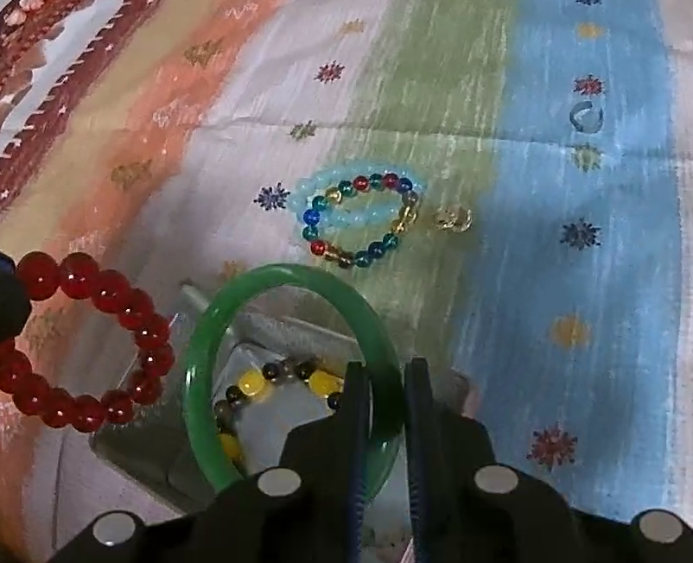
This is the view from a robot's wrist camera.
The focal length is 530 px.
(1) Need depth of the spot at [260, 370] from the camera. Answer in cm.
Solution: 27.8 cm
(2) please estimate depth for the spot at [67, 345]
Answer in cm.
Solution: 31.4 cm
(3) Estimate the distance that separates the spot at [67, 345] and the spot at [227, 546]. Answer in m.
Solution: 0.300 m
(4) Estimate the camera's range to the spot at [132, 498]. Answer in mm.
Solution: 257 mm
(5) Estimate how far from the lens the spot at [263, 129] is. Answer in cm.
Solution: 37.1 cm
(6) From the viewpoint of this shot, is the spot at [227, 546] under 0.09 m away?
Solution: yes
